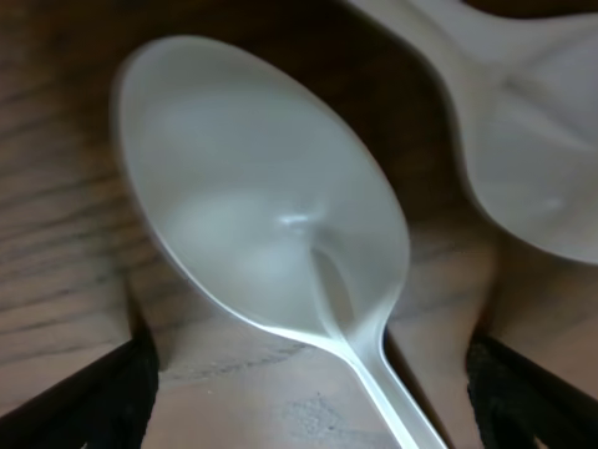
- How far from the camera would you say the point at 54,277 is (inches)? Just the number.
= 3.3
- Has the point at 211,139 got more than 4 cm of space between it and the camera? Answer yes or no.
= yes
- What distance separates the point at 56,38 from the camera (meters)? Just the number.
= 0.062
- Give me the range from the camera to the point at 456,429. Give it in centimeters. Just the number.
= 11.0
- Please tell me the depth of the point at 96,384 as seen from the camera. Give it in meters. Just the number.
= 0.071
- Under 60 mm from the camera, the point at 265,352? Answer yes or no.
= no
